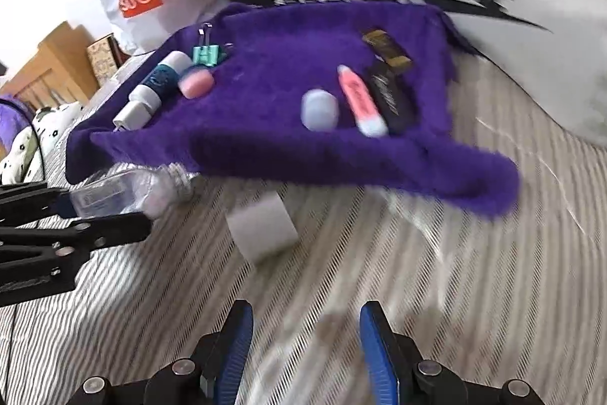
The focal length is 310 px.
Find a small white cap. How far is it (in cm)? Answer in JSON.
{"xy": [134, 114], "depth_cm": 26.0}
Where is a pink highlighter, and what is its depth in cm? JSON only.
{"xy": [370, 123], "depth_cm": 18.7}
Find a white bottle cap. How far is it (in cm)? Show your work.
Pixel: (262, 230)
Edges: (234, 242), (288, 214)
Apparent size = √((288 − 234)² + (242 − 214)²) = 61 px
True size ≈ 3.1 cm
Distance from the camera = focal length × true size / apparent size = 310 × 3.1 / 61 = 15.8 cm
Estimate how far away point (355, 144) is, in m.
0.153
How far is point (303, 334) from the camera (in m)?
0.148
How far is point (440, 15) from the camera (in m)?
0.209
